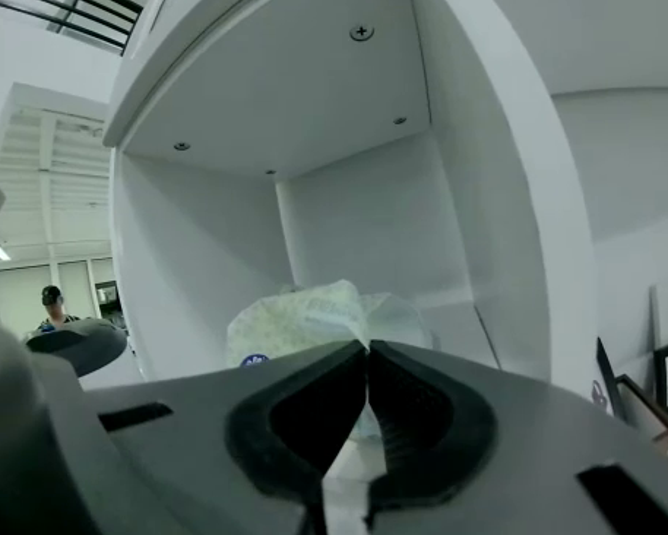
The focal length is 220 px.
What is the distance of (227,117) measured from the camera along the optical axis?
15.4 cm

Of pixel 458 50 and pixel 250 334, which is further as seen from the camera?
pixel 250 334

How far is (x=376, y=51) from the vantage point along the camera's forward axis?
104 millimetres

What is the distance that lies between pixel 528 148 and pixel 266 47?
14.8cm

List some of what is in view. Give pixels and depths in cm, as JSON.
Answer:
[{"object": "pack", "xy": [306, 317], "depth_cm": 14.2}]

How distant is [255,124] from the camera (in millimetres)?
175

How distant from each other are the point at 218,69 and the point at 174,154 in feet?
0.384

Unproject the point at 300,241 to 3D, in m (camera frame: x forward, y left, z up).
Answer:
(0.353, 0.054, 0.040)

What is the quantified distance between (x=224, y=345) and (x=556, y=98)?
0.522 m

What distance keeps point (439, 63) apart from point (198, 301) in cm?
27.6

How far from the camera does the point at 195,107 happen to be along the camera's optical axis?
0.131 metres

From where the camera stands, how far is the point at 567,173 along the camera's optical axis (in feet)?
0.112

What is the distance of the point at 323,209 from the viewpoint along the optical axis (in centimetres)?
32.5

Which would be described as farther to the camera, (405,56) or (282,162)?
(282,162)

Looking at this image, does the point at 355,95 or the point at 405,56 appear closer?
the point at 405,56

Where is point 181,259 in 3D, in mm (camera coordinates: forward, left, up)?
(206, 152, 4)

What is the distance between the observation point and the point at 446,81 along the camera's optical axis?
0.079 m

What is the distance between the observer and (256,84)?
12.4 centimetres
